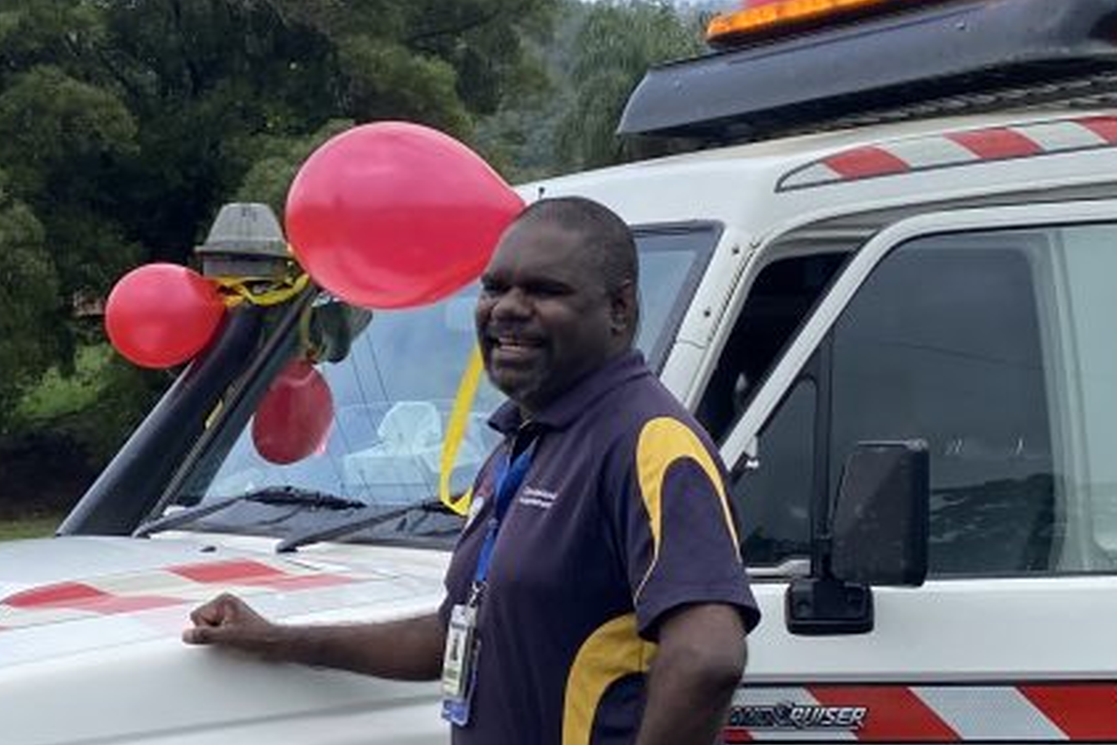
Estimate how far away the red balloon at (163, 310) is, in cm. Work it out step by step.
Endpoints: (102, 312), (226, 312)
Actual size ≈ 27.6 cm
Size in the image = 226 - 102 = 124 px
Focal length ≈ 2160 px
Distance from the camera = focal length × actual size / size in the image = 2160 × 27.6 / 124 = 480.8 cm
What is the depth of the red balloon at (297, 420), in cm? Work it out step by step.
Endpoints: (292, 364), (292, 465)
Actual size ≈ 20.7 cm
Size in the image = 465 - 364 = 101 px
Distance from the camera = focal length × actual size / size in the image = 2160 × 20.7 / 101 = 442.7 cm
